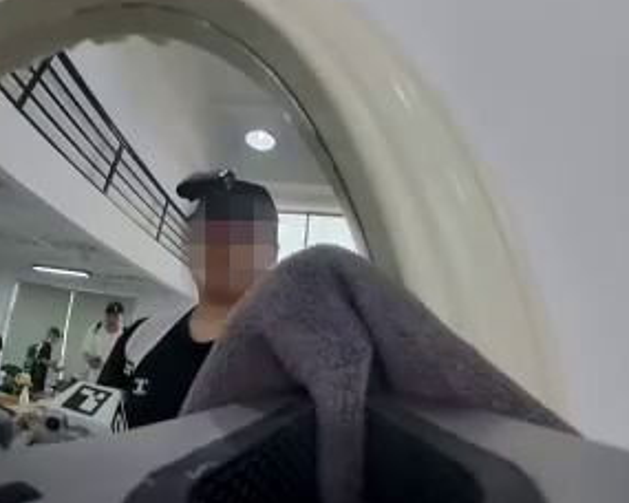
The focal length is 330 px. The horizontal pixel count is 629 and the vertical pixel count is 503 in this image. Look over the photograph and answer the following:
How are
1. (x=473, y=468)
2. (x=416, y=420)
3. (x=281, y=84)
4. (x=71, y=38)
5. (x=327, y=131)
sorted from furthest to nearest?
1. (x=71, y=38)
2. (x=281, y=84)
3. (x=327, y=131)
4. (x=416, y=420)
5. (x=473, y=468)

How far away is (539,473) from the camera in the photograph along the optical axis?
5.4cm

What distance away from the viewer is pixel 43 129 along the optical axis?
2.41 metres

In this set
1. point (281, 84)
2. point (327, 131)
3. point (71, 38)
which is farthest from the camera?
point (71, 38)

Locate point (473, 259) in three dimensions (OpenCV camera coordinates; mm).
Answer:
(49, 3, 96)

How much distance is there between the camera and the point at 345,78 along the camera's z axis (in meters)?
0.12

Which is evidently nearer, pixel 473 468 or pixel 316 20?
pixel 473 468

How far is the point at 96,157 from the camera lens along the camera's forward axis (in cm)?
311.0

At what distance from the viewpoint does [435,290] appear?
0.09 m

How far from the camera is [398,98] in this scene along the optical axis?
11.7 cm

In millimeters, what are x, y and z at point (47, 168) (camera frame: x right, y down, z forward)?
(-2354, -684, 2480)

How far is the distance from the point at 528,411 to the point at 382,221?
71 millimetres

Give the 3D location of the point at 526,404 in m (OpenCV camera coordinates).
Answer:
(0.058, 0.044, 0.079)

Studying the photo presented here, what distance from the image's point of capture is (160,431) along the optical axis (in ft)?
0.24

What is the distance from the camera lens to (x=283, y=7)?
139mm

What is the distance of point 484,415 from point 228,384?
77 mm

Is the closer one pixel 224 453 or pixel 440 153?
pixel 224 453

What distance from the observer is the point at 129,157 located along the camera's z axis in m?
3.61

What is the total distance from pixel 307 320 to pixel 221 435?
41 millimetres

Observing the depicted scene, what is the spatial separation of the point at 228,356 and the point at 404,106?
10.8cm

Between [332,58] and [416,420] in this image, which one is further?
[332,58]

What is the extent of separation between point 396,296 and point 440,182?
0.135 feet
